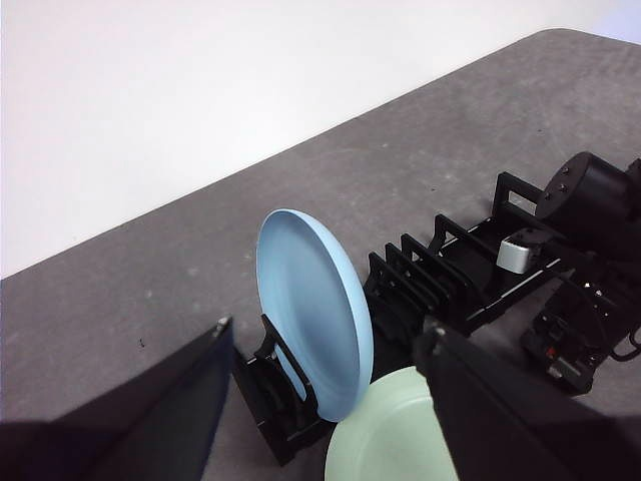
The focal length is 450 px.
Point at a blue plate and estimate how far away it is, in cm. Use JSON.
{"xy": [310, 291], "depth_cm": 45.9}
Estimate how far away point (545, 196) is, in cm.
37.3
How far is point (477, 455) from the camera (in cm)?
9.9
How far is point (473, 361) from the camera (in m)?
0.101
